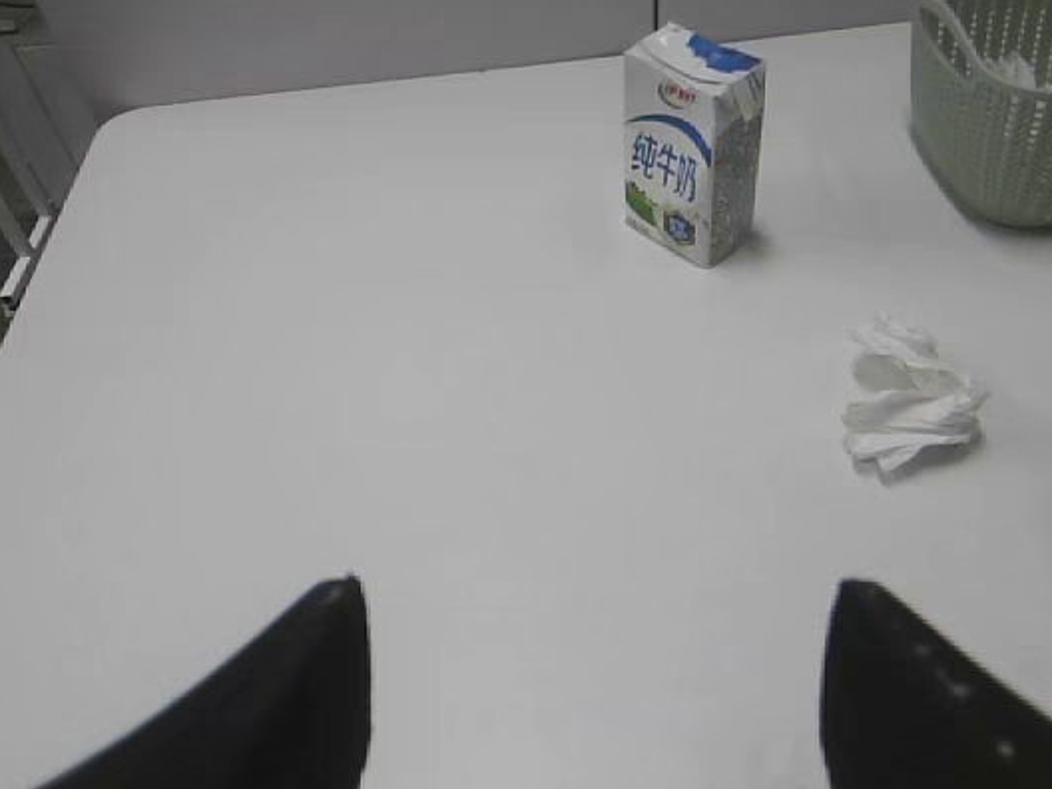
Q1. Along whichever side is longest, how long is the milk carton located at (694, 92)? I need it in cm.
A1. about 11.0 cm

